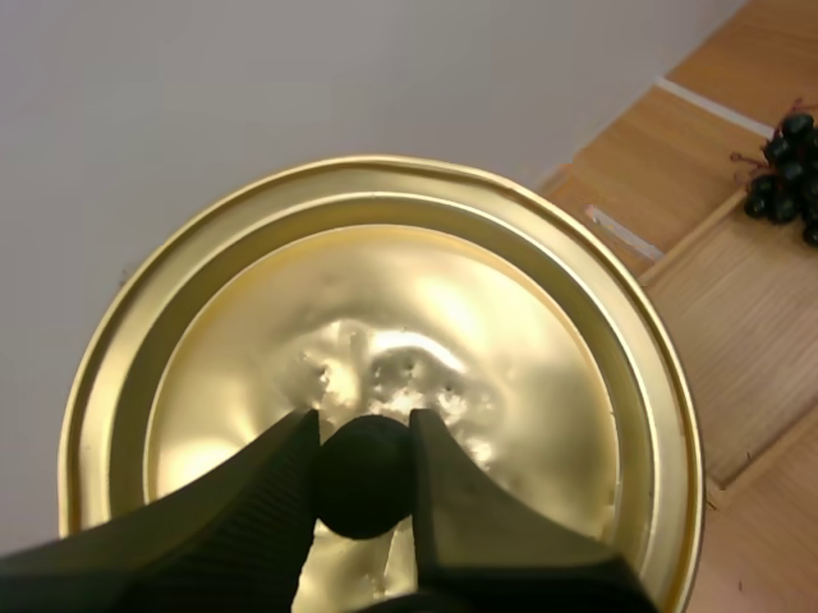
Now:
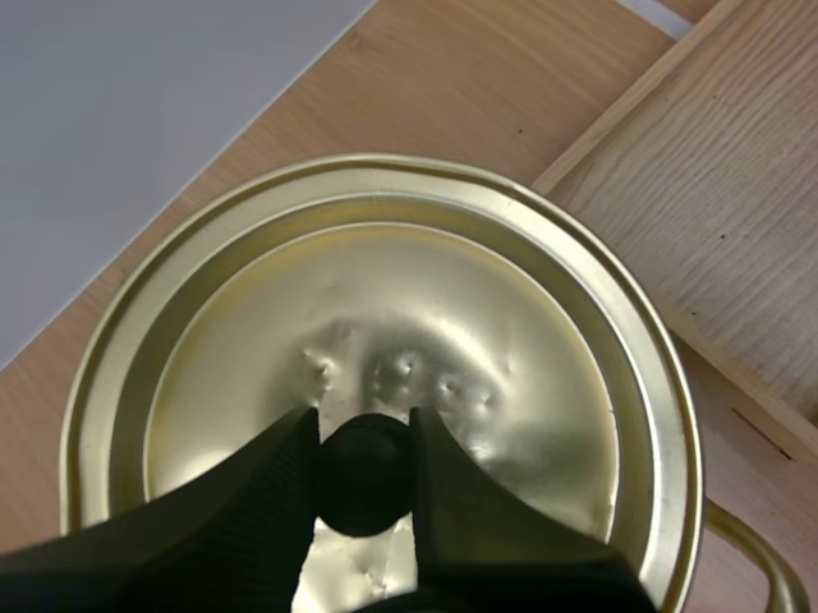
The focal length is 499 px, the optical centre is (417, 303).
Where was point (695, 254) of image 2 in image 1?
hidden
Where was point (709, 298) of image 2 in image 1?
hidden
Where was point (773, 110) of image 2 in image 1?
[707, 307]
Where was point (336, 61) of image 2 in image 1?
hidden
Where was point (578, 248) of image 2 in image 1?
moved
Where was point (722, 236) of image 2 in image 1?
hidden
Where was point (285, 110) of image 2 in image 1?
hidden
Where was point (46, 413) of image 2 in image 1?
hidden
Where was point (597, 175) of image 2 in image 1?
hidden
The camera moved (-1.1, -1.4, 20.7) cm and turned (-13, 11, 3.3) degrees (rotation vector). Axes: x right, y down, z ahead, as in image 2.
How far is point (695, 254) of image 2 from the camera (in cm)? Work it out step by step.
Same point in image 1: hidden, so can't triangulate
Depth by eye ≈ 22.2 cm
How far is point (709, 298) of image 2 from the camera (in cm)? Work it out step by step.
Same point in image 1: hidden, so can't triangulate
Depth by eye ≈ 21.7 cm
